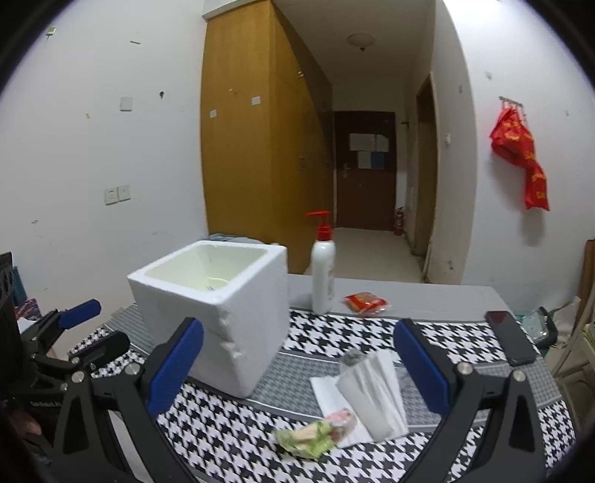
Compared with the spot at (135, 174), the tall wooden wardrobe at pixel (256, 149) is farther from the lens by 1.3 ft.
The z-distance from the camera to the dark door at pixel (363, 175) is 11.9 ft.
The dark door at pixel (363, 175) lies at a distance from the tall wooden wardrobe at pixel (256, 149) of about 8.6 ft.
